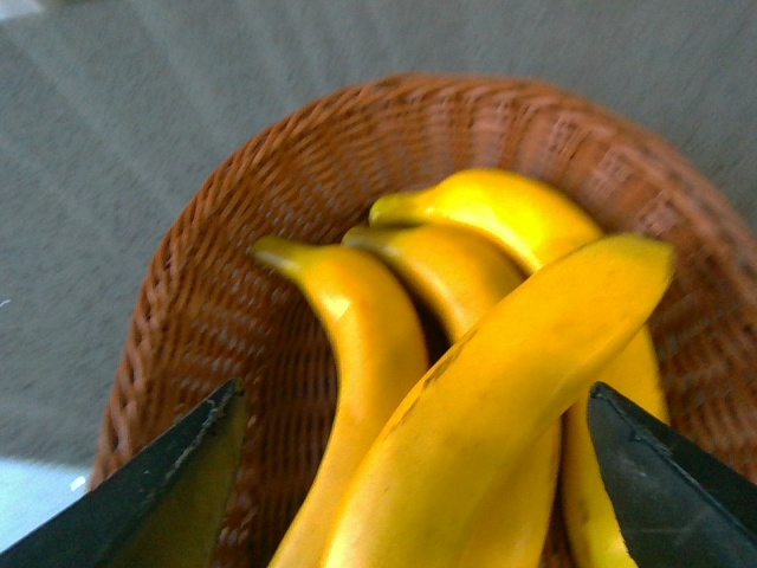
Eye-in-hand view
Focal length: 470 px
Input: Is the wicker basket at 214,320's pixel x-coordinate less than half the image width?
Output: yes
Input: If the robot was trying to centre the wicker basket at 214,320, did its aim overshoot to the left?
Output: no
